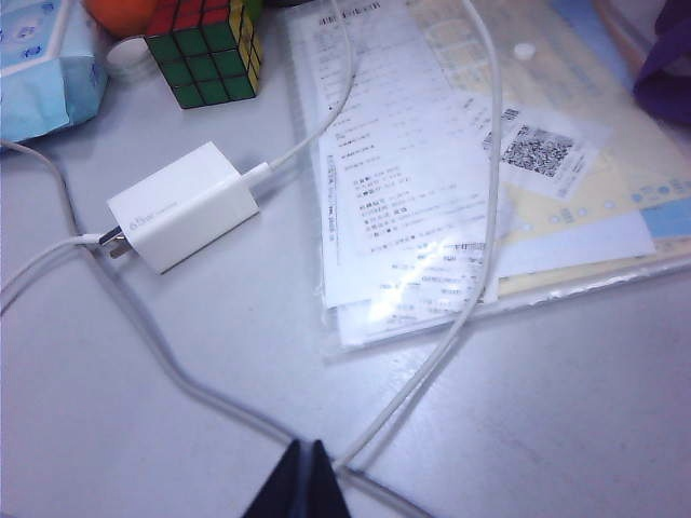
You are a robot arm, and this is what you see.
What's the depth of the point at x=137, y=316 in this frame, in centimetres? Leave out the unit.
26.2
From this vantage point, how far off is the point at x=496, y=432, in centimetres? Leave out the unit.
19.4
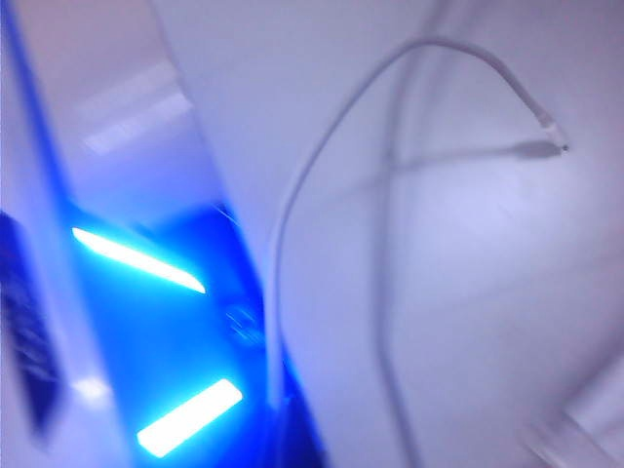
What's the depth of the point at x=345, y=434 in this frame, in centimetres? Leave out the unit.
23.5
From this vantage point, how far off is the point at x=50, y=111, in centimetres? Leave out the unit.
28.8
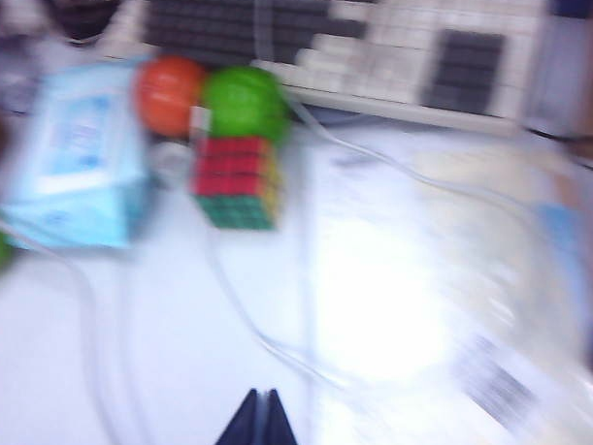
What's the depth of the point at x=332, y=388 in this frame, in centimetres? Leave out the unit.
30.7
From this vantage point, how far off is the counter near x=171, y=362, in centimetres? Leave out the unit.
34.9
